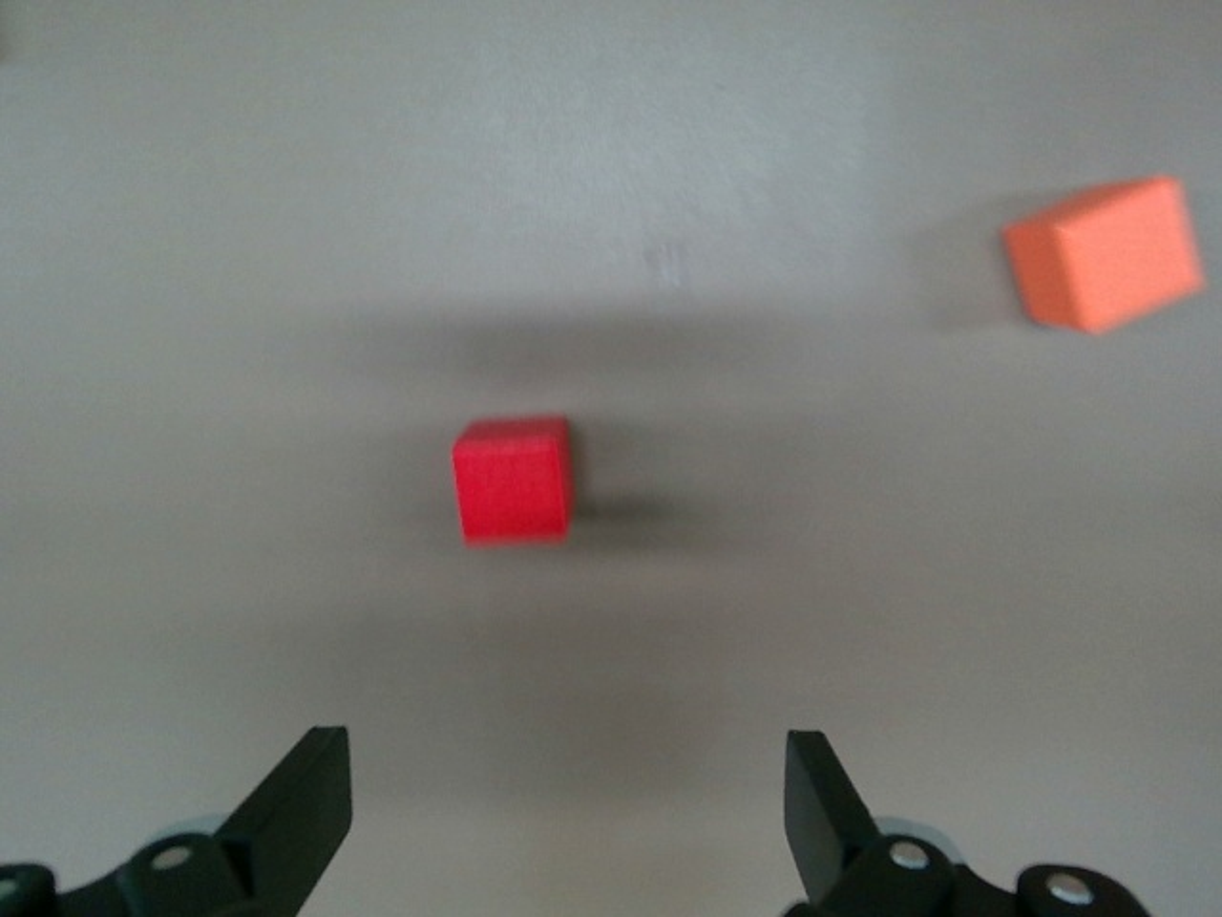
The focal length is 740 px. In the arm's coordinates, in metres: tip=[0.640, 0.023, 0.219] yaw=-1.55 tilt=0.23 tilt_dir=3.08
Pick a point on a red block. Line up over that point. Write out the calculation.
Red block: at (510, 463)
Spot straight below the gripper: (604, 446)
Error right in the picture ≈ -0.040 m
Error up in the picture ≈ 0.009 m, after correcting for the viewing angle (in raw pixels, the point is below the landing spot)
Picture right, in the arm's axes = (cos(yaw), sin(yaw)) = (cos(-1.55), sin(-1.55)) = (0.021, -1.000)
Picture up, in the arm's axes = (-sin(yaw), cos(yaw)) = (1.000, 0.021)
Move = error right * picture right + error up * picture up = -0.040 * (0.021, -1.000) + 0.009 * (1.000, 0.021) = (0.008, 0.040) m
Goal = tip + move = (0.640, 0.023) + (0.008, 0.040) = (0.648, 0.063) m
Distance to move = sqrt(0.008^2 + 0.040^2) = 0.041 m
Lined up already (within 0.02 m)? 0.041 >= 0.02, so no
